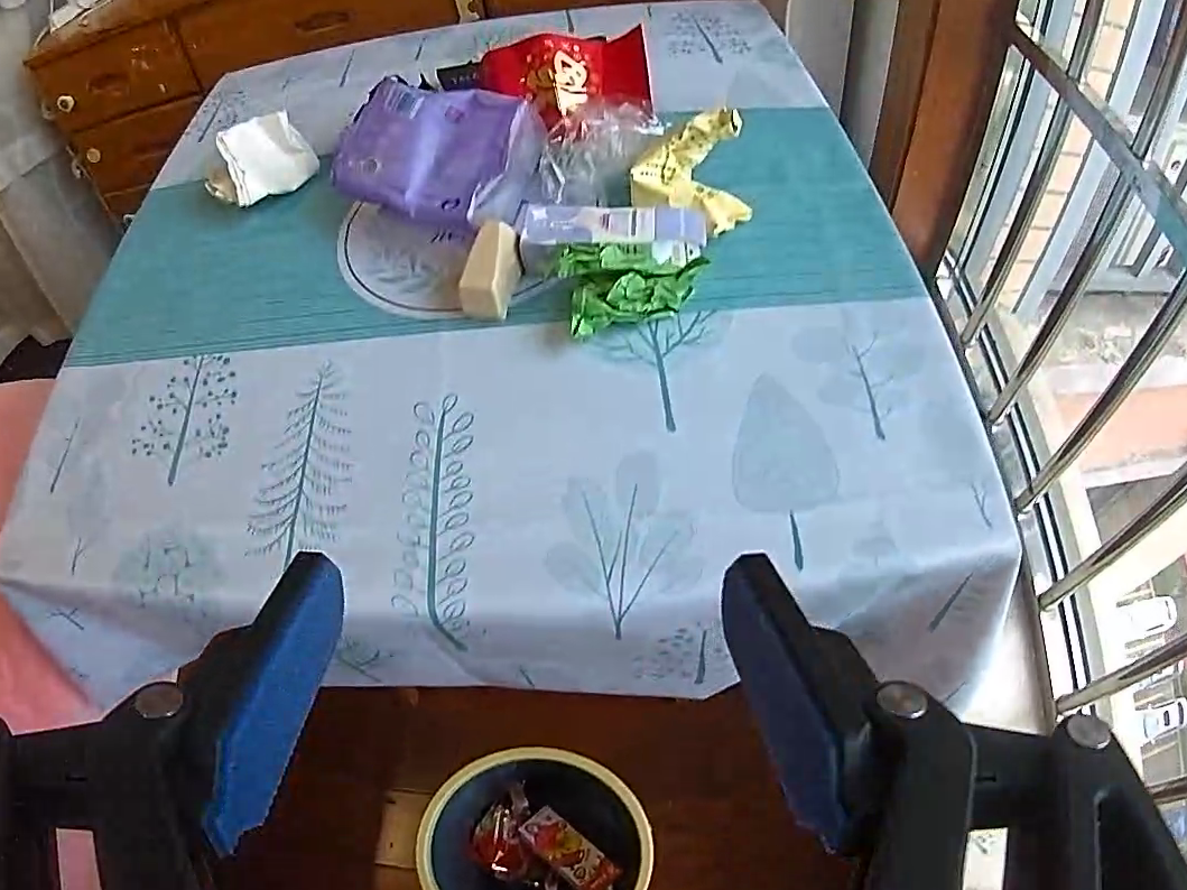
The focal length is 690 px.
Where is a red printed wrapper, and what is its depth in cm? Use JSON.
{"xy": [549, 836], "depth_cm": 72.7}
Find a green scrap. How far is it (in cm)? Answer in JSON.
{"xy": [623, 285], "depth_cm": 40.7}
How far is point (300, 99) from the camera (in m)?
0.69
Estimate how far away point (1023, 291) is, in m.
0.88
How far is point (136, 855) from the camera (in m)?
0.05
